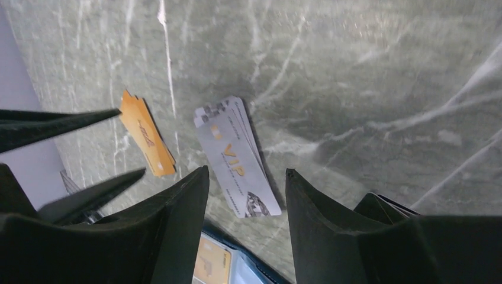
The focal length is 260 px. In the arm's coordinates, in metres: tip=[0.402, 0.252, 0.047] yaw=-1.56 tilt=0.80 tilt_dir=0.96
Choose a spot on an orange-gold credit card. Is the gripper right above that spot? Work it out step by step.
Orange-gold credit card: at (137, 119)
Spot straight below the gripper: (280, 151)
Gap right in the picture ≈ -0.189 m
Gap up in the picture ≈ -0.020 m, after correcting for the viewing angle (in raw pixels, the point is above the landing spot)
Picture right, in the arm's axes = (cos(yaw), sin(yaw)) = (cos(-1.56), sin(-1.56)) = (0.011, -1.000)
Picture up, in the arm's axes = (-sin(yaw), cos(yaw)) = (1.000, 0.011)
Move = gap right · picture right + gap up · picture up = -0.189 · (0.011, -1.000) + (-0.020) · (1.000, 0.011) = (-0.022, 0.189) m
New position = tip + move = (0.402, 0.252) + (-0.022, 0.189) = (0.380, 0.441) m
Length of the move = √((-0.022)² + 0.189²) = 0.190 m
Lined up (within 0.02 m)? 0.190 ≥ 0.02, so no
